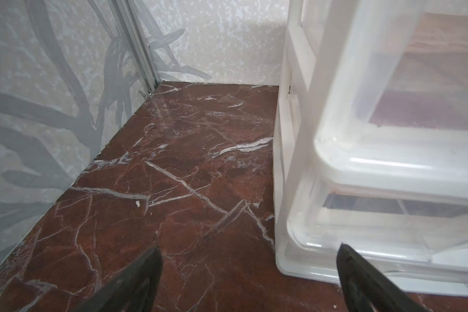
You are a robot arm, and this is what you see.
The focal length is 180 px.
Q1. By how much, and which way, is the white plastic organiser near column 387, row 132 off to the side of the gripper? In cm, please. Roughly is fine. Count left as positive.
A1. -5

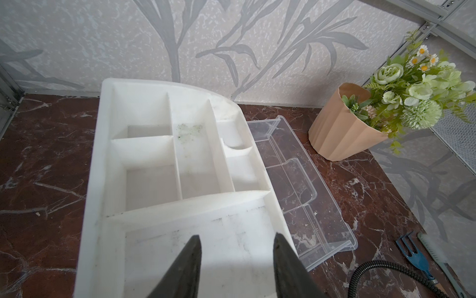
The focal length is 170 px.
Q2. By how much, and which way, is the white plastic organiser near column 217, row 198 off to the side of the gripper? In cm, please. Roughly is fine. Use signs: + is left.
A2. +2

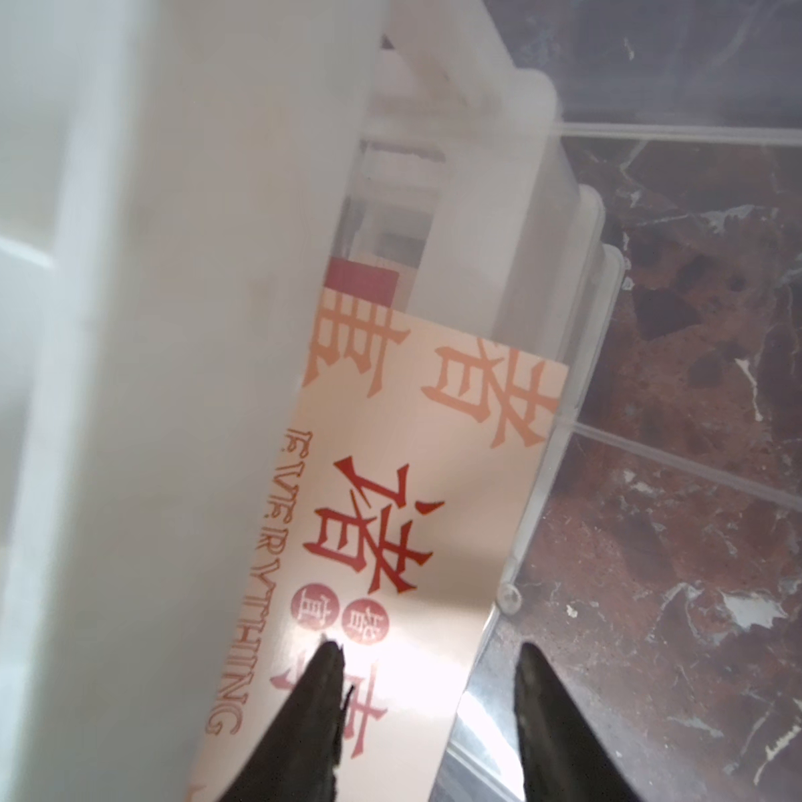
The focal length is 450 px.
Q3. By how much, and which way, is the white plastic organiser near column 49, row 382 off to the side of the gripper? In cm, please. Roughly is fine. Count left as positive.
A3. +4

